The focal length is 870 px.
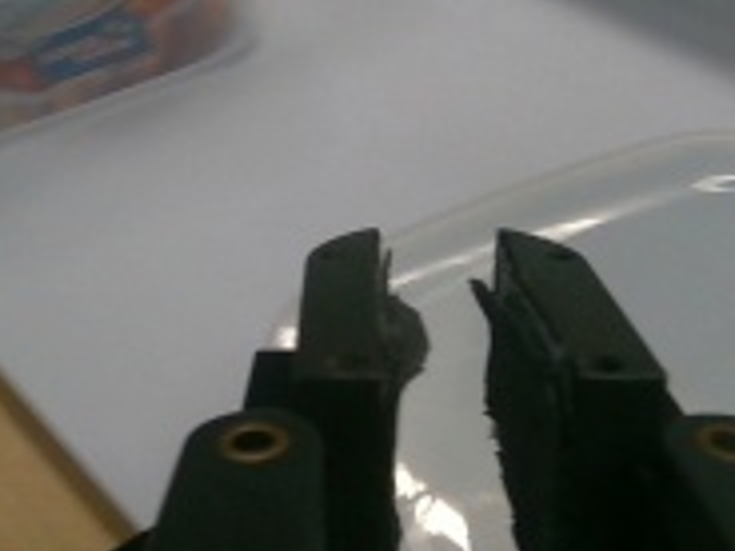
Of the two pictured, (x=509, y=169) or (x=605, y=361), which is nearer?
(x=605, y=361)

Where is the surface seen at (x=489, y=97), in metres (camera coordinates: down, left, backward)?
(-0.055, -0.037, -0.266)

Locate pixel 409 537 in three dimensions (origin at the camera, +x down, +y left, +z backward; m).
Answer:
(0.057, -0.009, -0.191)

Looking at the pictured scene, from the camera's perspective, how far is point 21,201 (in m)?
0.26

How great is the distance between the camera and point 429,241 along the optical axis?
0.769 ft

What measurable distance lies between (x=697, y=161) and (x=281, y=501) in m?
0.21

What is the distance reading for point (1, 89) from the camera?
0.845 feet

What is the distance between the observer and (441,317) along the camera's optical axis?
0.22 m

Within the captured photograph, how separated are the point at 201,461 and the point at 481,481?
13.8 centimetres

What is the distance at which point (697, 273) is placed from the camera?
0.22 meters

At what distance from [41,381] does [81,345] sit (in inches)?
0.53

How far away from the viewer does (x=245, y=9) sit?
28.3cm

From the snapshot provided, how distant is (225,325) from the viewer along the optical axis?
0.23 meters

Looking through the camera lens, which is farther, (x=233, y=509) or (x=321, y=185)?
(x=321, y=185)

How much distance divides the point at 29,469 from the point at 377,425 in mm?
176

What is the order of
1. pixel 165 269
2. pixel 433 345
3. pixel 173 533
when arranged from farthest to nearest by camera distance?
pixel 165 269
pixel 433 345
pixel 173 533

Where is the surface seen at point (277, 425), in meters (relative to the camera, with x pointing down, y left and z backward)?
(0.012, 0.007, -0.073)

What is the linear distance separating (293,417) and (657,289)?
16.7cm

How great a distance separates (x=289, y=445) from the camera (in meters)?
0.07

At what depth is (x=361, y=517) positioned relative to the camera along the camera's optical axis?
0.258 ft

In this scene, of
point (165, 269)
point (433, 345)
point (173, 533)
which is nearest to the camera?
point (173, 533)

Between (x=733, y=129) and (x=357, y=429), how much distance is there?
20.9cm

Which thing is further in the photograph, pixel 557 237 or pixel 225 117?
pixel 225 117
